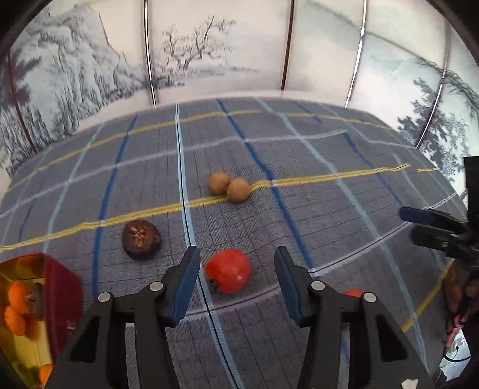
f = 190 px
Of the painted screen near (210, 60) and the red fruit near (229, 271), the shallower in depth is the red fruit.
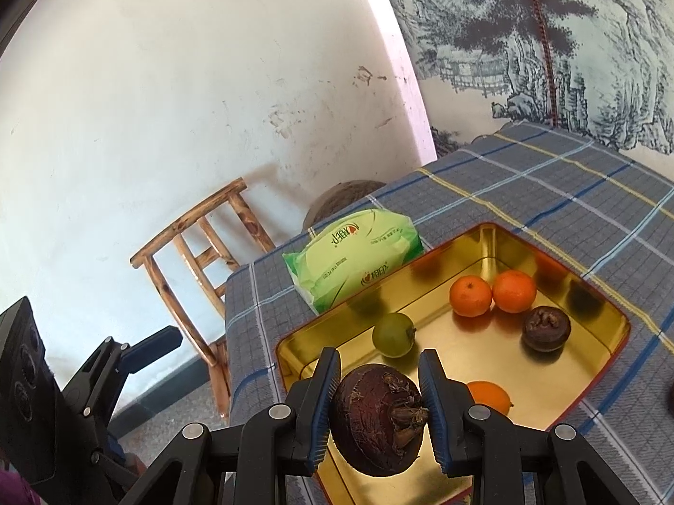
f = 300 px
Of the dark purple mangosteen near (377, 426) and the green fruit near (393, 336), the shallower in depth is the dark purple mangosteen.
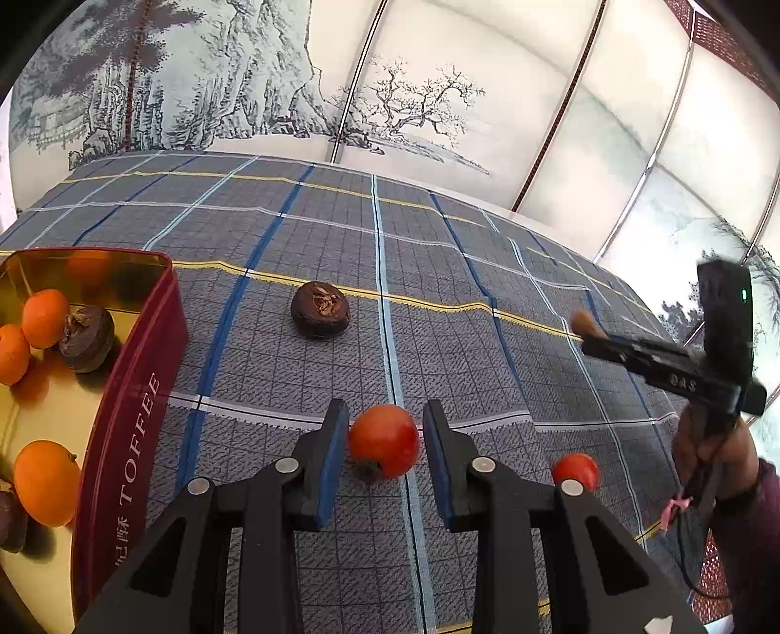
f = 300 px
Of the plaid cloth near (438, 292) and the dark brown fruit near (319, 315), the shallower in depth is the dark brown fruit.
